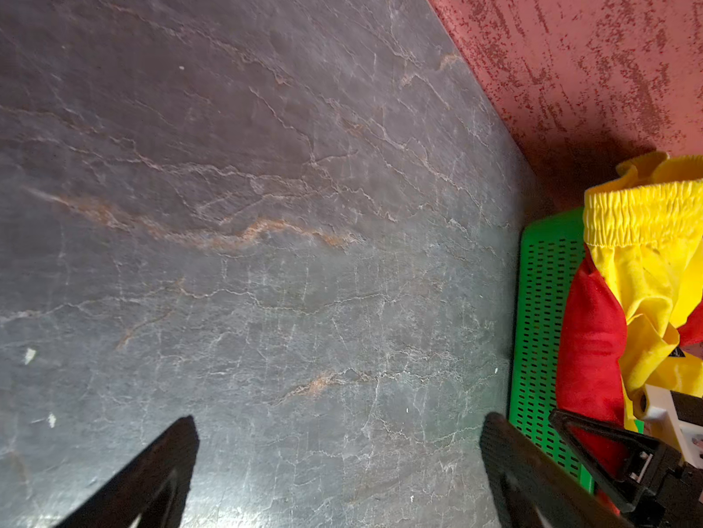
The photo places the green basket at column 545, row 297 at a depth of 38.8 cm.
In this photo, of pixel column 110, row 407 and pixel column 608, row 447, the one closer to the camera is pixel column 110, row 407.
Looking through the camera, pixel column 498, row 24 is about 32.6 cm away.
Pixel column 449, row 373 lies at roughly 32.3 cm from the camera.
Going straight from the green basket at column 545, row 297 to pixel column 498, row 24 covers 30.0 cm.
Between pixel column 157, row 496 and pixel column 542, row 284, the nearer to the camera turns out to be pixel column 157, row 496.
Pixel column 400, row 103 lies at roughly 27.2 cm from the camera.
